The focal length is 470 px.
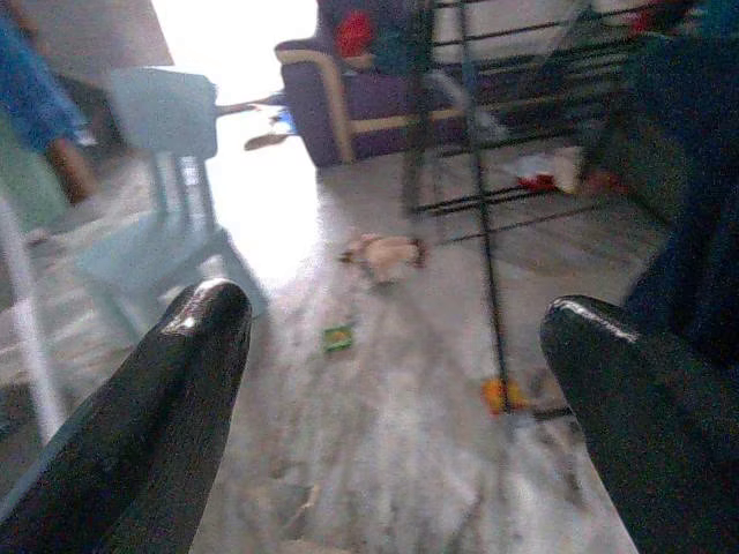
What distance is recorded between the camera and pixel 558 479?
775mm

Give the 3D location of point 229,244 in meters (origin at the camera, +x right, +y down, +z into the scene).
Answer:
(-0.321, -0.073, 1.040)

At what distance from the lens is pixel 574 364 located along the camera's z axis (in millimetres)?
91

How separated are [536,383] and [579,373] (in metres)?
0.900

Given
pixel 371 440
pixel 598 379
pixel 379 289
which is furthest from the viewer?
pixel 379 289

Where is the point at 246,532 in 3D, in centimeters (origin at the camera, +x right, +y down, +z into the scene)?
(-21.2, 43.4, 77.8)

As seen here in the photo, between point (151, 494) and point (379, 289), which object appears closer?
point (151, 494)

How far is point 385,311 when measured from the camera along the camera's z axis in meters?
1.130

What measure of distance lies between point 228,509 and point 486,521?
1.459 ft

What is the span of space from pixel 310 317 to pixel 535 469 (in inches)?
23.82

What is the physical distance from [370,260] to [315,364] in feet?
1.034

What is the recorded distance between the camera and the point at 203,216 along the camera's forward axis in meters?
1.025

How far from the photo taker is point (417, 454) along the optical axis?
2.767 ft

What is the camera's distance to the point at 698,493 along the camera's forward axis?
0.203ft

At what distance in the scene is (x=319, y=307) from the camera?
117.0cm

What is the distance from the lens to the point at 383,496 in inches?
31.26

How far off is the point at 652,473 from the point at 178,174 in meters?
1.112

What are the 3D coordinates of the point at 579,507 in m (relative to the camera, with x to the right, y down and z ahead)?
(0.333, 0.371, 0.737)

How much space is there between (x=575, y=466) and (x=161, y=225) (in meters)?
0.986

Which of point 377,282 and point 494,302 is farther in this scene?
point 377,282

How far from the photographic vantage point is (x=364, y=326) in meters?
1.102

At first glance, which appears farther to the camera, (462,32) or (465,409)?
(465,409)

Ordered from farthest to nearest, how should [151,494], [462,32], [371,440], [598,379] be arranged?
[371,440] → [462,32] → [598,379] → [151,494]
